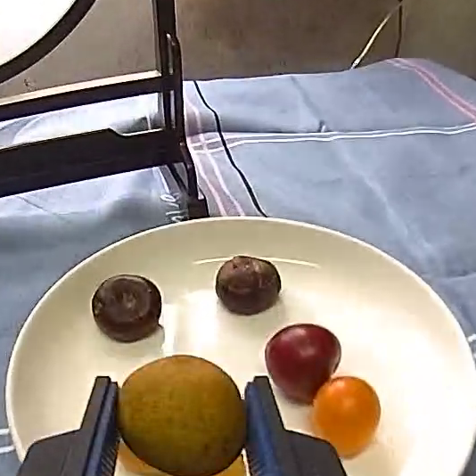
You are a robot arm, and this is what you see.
Q: Which way would a fan aimed from the dark brown fruit at (125, 302) at the small orange fruit at (348, 406) push the air, left or right as seen by the camera?
A: Right
Q: Someone faces the lens and wants the small orange fruit at (348, 406). Starting from the dark brown fruit at (125, 302), which way should they reach, their right or left?
A: Left
